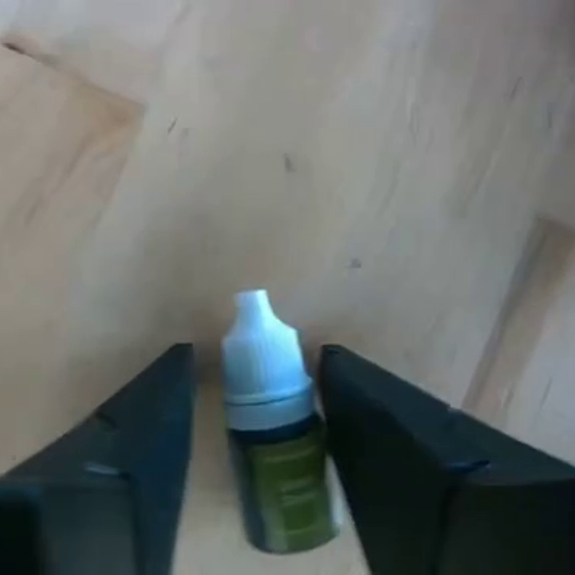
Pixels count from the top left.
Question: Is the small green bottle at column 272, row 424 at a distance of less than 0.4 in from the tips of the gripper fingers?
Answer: no

